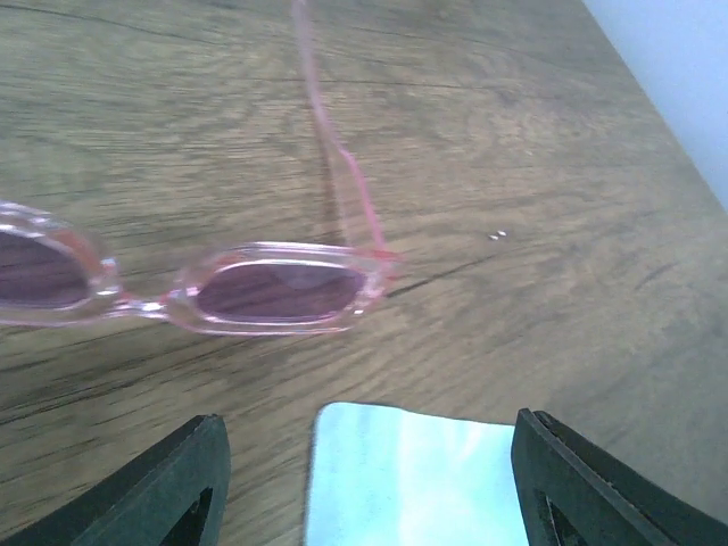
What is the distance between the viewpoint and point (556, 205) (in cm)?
27.9

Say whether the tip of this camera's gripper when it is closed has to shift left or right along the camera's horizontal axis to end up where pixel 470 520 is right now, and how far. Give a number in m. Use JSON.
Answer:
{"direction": "right", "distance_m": 0.036}

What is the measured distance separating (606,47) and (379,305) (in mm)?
452

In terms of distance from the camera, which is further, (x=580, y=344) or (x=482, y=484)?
(x=580, y=344)

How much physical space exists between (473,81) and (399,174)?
0.121 m

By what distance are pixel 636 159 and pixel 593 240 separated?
145 millimetres

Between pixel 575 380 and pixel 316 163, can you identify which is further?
pixel 575 380

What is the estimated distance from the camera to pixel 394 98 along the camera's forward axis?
24.2 centimetres

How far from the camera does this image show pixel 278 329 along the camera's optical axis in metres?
0.154

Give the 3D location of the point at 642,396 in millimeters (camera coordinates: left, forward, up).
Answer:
(-149, 241, -65)

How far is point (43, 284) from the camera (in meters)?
0.125

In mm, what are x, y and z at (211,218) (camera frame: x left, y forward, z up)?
(56, 159, 21)

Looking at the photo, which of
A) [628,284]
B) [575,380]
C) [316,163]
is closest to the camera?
[316,163]

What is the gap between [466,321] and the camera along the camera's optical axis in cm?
20.0

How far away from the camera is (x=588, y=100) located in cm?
37.5

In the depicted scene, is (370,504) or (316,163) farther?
(316,163)

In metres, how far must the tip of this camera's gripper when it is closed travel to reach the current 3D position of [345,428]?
0.059

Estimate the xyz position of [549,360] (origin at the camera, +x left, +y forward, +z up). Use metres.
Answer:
(-0.088, 0.216, -0.040)

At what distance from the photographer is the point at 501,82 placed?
1.020 ft

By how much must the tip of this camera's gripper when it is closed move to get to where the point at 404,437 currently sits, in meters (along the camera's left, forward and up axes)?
(-0.012, 0.066, -0.023)

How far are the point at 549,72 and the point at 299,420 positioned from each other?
1.145ft

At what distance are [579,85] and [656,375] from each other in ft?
0.833

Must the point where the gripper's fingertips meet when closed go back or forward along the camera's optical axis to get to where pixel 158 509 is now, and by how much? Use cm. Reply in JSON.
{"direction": "back", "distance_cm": 3.0}

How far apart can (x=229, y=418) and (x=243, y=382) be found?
0.012m

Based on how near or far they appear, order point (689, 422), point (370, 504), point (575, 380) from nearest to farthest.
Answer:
point (370, 504), point (575, 380), point (689, 422)

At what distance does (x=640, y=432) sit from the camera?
0.745 ft

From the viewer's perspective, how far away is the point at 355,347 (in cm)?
16.7
